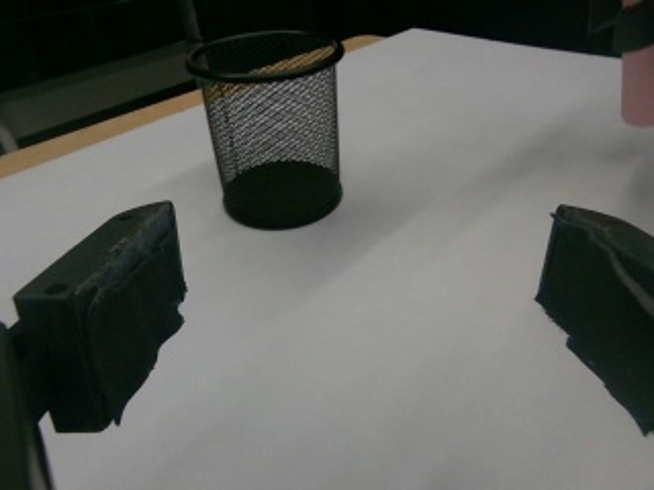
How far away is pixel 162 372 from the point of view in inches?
8.02

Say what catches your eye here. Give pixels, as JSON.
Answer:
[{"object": "mesh cup", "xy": [272, 123]}]

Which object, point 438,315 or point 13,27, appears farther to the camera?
point 13,27

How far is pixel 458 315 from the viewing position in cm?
22.1

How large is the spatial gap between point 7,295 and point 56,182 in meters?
0.13

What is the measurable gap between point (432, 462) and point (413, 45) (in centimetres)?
55.6

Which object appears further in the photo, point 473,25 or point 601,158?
point 473,25

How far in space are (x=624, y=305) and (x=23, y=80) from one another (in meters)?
2.06

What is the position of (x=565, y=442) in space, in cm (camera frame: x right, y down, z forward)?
(9.2, 7.6, 16.8)

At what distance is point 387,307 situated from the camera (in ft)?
0.75

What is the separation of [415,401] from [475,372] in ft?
0.10

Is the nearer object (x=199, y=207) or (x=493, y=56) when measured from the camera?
(x=199, y=207)

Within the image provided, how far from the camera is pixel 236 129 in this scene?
24.9 centimetres

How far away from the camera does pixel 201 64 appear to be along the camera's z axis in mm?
265

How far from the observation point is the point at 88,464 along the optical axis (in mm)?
172

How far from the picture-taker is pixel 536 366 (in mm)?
195

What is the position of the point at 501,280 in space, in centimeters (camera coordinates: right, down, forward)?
(9.5, 1.9, 23.9)

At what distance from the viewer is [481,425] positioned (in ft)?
0.58
